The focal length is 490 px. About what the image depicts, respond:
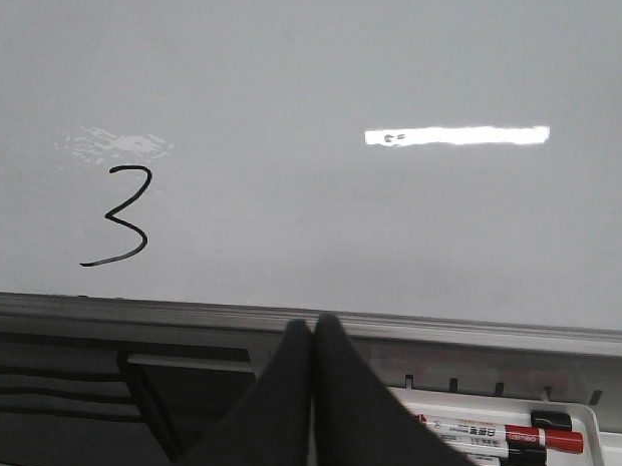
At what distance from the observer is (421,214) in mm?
345

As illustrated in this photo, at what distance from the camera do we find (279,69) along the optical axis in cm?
34.8

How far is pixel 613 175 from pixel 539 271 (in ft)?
0.25

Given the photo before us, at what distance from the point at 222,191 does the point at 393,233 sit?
13.3 centimetres

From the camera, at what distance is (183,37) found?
1.181 feet

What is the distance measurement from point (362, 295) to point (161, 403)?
1.073ft

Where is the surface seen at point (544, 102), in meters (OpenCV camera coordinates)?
(0.150, -0.084, 0.315)

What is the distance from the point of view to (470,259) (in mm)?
343

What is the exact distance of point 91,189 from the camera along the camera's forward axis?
39.8 cm

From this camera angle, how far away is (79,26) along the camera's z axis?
37.7 centimetres

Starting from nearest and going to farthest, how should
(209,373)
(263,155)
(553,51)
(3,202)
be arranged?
1. (553,51)
2. (263,155)
3. (3,202)
4. (209,373)

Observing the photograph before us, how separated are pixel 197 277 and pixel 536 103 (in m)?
0.27

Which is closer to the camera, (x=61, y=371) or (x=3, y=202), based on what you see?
(x=3, y=202)

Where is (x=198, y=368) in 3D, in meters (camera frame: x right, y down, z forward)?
(-0.114, 0.137, 0.505)

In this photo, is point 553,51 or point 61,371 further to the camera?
point 61,371

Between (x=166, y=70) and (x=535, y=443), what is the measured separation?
1.410 ft

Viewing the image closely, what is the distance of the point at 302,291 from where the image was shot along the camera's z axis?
37.4 cm

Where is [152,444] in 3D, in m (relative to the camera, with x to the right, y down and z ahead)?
(-0.189, 0.254, 0.603)

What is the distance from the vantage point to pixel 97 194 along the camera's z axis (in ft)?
1.30

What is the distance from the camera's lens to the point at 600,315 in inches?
13.08

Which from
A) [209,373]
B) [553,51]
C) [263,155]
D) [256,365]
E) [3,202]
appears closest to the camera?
[553,51]

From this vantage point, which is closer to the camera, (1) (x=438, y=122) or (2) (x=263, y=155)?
(1) (x=438, y=122)

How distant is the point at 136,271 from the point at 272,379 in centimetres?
34.2
